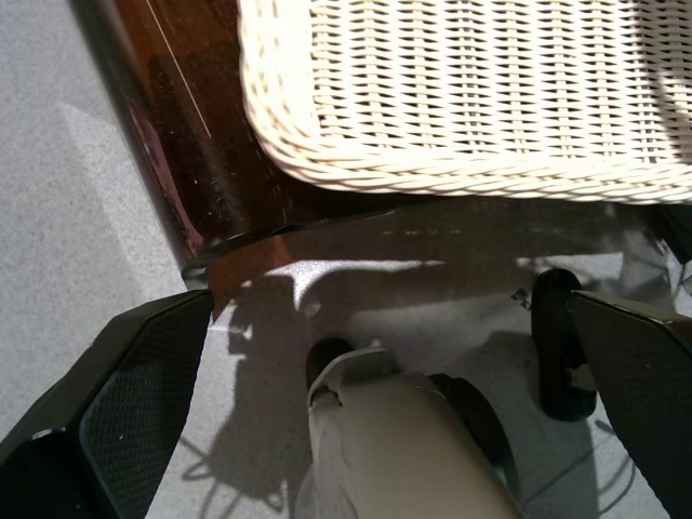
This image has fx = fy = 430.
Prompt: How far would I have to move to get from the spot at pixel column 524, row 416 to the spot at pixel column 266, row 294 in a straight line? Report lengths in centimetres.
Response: 34.9

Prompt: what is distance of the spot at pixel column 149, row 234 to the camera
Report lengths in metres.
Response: 0.505

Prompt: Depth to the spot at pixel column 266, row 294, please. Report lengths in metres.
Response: 0.516

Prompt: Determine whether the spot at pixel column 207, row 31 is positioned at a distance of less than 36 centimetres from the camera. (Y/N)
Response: Y.

